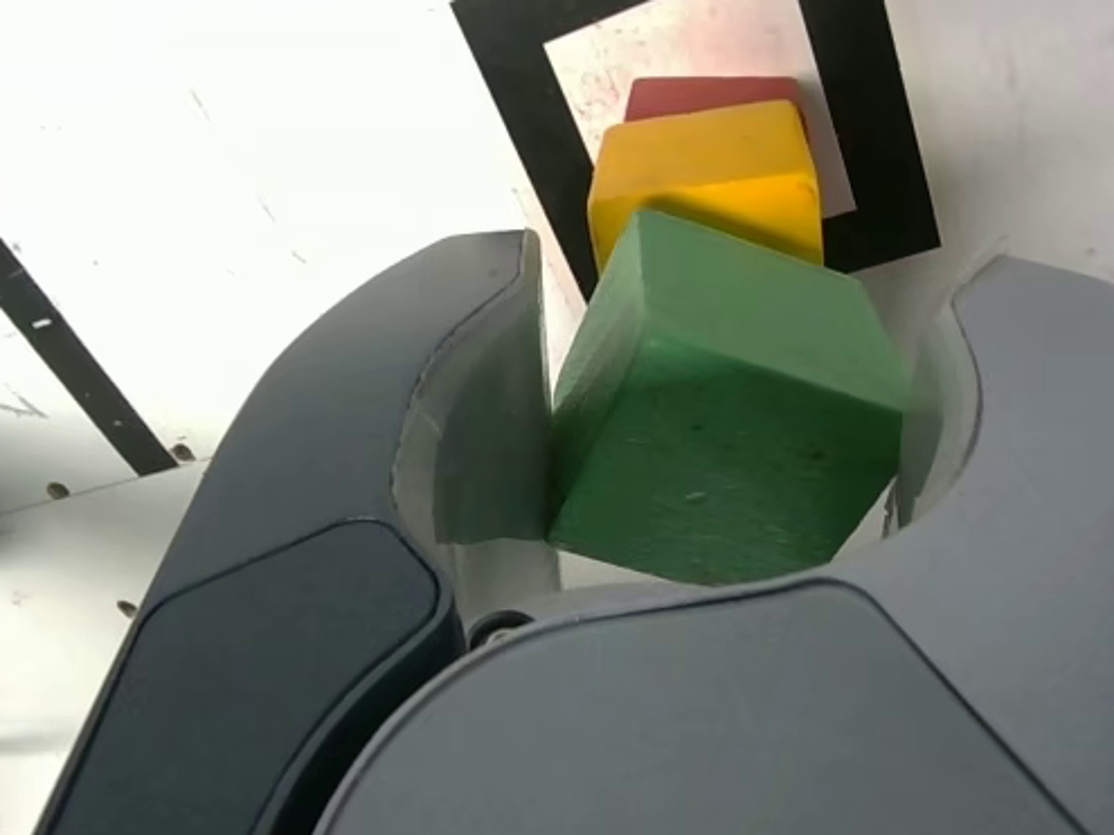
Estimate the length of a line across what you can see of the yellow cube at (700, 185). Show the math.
Real span ≈ 3.9 cm
Edge pixels: (591, 190), (818, 181)
Span in pixels = √((818 − 591)² + (190 − 181)²) = 227 px
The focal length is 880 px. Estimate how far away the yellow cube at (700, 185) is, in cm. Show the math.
Depth = focal length × real span / span in pixels = 880 × 3.9 / 227 = 15.1 cm
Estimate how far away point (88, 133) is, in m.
0.256
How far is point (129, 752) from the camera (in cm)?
6.1
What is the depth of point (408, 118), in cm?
23.8
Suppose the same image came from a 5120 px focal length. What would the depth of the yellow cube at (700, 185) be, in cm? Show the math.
Depth = focal length × real span / span in pixels = 5120 × 3.9 / 227 = 88.0 cm
